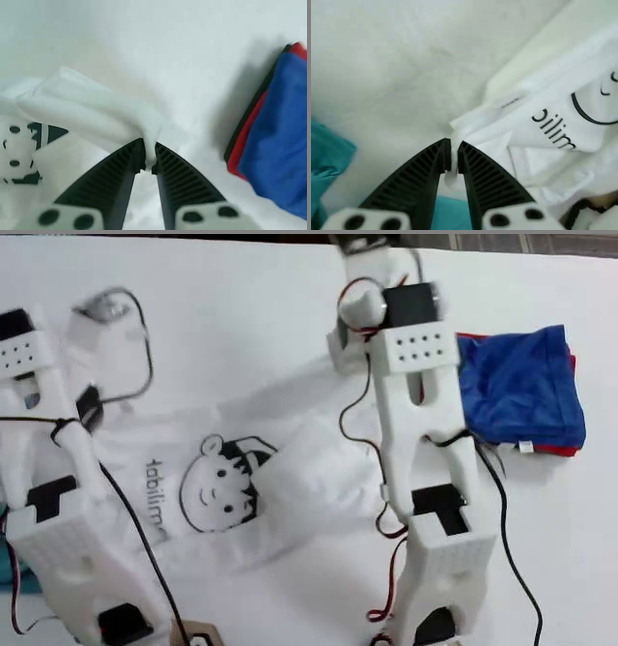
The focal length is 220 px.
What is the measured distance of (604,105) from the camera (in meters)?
0.177

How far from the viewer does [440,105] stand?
175 mm

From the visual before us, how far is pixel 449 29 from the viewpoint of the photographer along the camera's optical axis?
15.1 cm

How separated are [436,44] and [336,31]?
68mm

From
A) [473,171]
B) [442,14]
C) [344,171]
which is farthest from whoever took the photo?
[344,171]

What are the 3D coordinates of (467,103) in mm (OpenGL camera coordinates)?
(3, 10, -176)

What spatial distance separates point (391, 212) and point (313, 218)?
7.33 inches

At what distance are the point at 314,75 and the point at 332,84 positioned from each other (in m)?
0.013

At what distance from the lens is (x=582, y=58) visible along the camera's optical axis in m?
0.151

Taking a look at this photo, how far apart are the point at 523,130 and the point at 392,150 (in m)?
0.115

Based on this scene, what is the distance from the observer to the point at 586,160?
0.198m

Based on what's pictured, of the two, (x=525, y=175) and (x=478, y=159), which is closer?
(x=478, y=159)

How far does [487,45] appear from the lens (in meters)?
0.157

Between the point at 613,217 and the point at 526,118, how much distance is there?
0.475 feet

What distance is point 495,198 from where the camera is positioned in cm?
8.6

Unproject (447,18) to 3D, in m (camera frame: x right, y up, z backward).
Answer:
(-0.011, 0.067, -0.148)

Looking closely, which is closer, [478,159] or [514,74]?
[478,159]

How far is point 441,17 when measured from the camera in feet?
0.484

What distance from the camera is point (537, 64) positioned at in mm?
150

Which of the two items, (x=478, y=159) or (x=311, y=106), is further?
(x=311, y=106)

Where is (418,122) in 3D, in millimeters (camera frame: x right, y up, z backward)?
(-38, -6, -181)

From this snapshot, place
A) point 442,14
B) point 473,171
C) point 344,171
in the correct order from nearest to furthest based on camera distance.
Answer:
point 473,171
point 442,14
point 344,171

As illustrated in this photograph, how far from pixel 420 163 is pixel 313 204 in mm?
157
